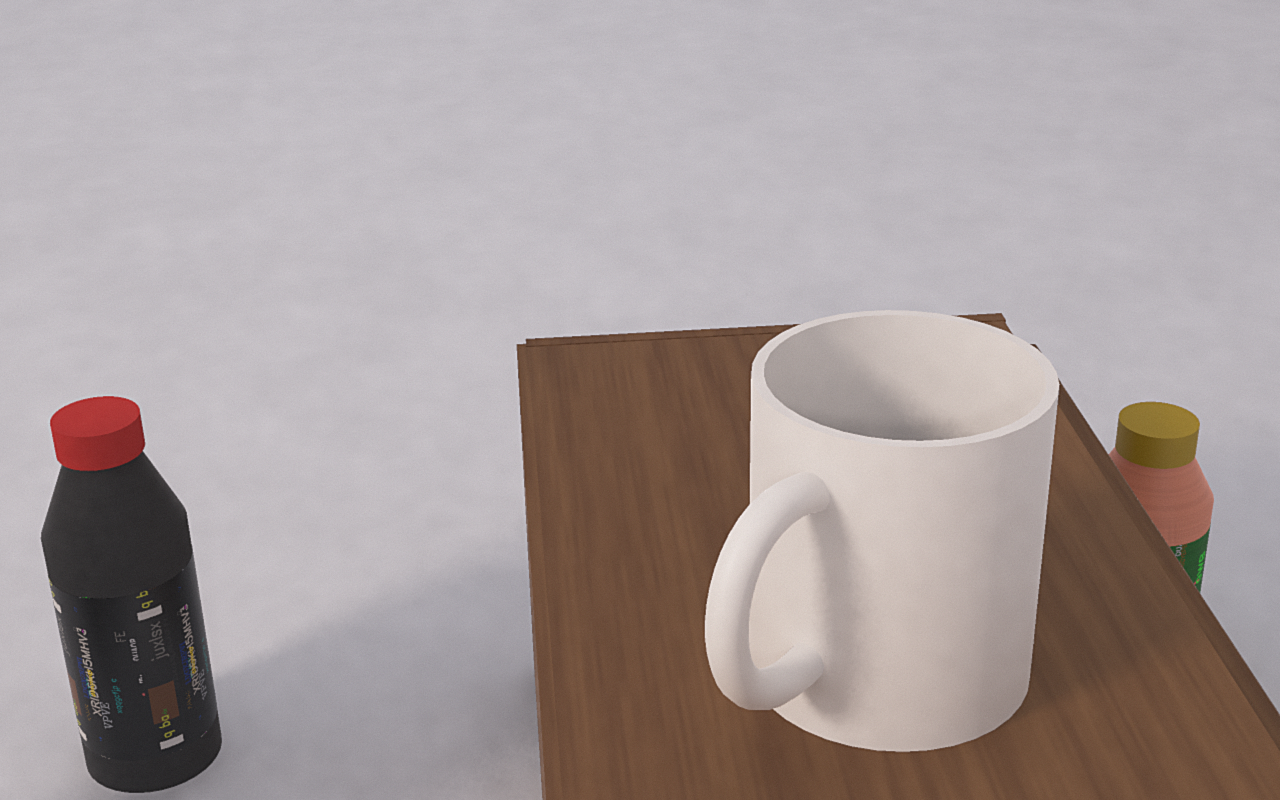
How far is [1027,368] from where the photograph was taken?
450mm

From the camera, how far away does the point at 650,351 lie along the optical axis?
0.650 metres

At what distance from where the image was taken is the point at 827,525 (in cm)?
42.3

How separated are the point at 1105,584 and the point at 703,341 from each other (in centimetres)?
19.7

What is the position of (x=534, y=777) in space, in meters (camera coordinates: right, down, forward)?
(-0.039, 0.139, 0.665)

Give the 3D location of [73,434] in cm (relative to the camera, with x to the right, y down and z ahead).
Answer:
(-19.1, 1.2, 60.6)

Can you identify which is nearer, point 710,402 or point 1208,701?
point 1208,701

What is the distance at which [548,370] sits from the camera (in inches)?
25.10

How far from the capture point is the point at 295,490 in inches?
33.68

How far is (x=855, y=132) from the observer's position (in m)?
1.297

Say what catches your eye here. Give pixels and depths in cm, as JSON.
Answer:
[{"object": "bottle", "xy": [127, 604], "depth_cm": 62.4}]

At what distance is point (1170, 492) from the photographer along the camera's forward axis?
0.679 metres

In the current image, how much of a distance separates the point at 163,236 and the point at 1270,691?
737 mm

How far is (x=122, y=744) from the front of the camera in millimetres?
651

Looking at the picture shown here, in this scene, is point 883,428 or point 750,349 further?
point 750,349

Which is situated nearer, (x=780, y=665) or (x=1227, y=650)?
(x=780, y=665)

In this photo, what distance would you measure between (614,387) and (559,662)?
16.2 centimetres

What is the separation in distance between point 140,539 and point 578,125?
2.483 feet
